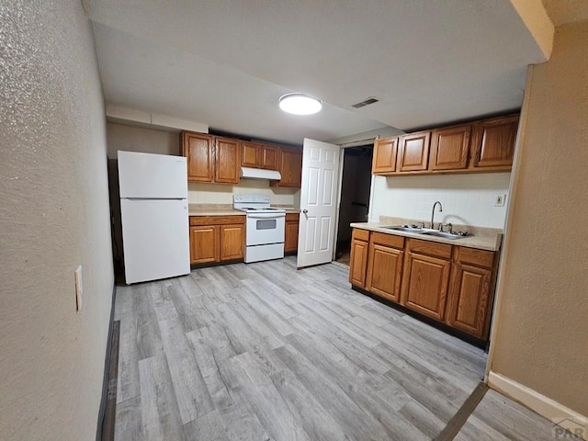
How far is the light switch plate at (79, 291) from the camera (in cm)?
81.0
